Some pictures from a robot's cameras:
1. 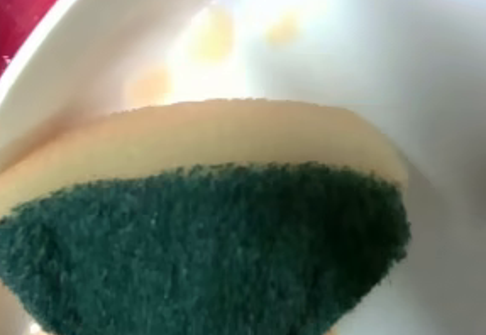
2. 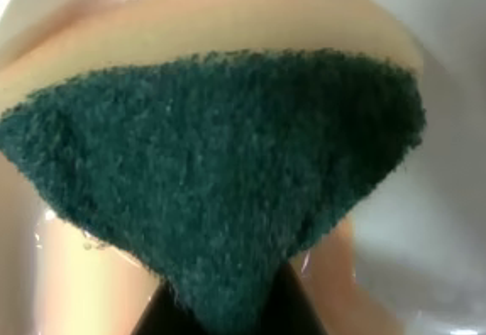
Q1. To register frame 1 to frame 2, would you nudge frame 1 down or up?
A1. Up

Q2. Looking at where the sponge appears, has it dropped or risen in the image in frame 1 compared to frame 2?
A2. Dropped

